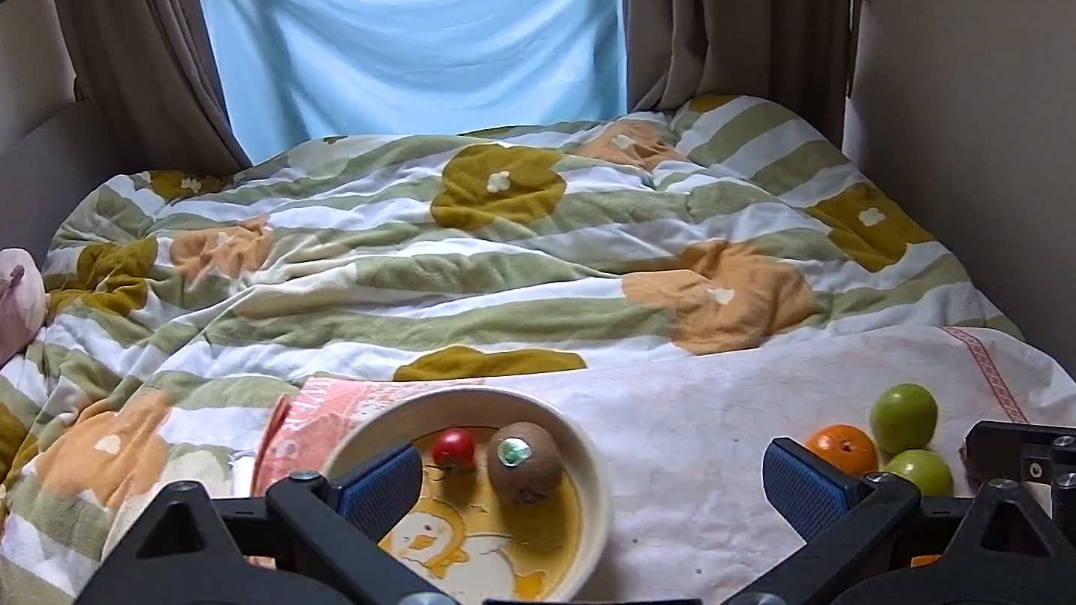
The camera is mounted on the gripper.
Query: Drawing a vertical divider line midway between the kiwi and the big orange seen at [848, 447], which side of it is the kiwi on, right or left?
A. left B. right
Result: A. left
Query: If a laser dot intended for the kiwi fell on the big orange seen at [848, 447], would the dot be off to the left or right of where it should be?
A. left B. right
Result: B. right
